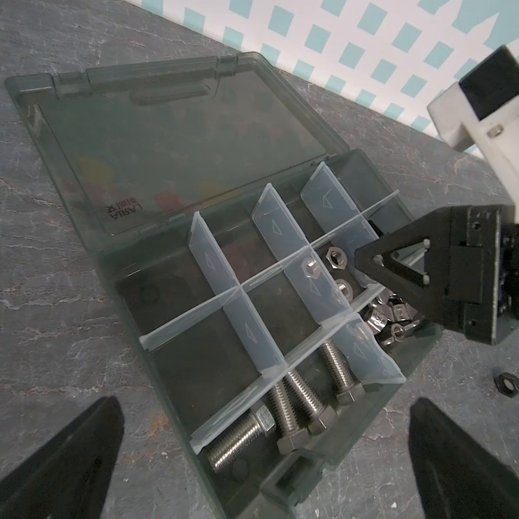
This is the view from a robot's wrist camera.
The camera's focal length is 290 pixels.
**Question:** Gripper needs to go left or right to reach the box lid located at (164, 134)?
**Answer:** Left

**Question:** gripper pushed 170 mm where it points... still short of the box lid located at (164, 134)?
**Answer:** Yes

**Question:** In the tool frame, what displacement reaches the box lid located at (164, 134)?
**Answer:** Left: 101 mm, up: 52 mm, forward: 272 mm

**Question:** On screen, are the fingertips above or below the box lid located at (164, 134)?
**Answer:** Below

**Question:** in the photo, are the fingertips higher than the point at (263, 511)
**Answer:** Yes

